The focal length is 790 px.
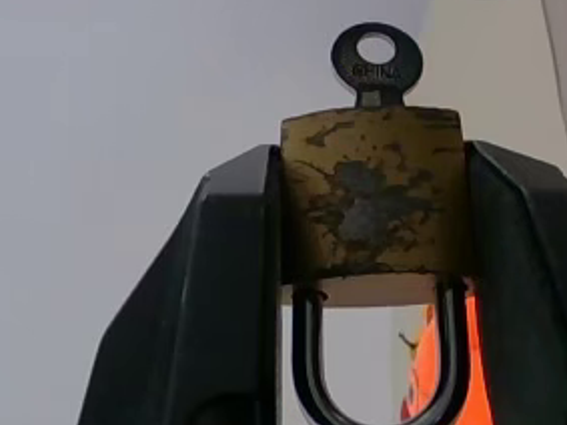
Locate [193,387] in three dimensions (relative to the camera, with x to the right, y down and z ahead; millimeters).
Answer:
(-7, 13, 63)

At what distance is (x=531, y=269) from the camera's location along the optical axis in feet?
0.24

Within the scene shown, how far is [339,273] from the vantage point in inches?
3.55

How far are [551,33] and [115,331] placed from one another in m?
0.39

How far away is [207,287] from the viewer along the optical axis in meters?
0.07

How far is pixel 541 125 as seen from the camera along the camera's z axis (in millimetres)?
413

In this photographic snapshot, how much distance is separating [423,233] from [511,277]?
1.4 centimetres

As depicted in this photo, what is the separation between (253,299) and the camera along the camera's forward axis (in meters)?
0.07

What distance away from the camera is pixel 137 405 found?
64mm

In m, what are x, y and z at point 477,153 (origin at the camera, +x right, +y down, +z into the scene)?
(0.024, -0.007, 0.097)

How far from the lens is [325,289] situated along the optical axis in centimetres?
9.6

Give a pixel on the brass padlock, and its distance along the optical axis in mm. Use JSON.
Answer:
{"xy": [369, 203], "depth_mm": 91}

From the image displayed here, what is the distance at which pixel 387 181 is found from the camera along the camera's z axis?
9.2cm
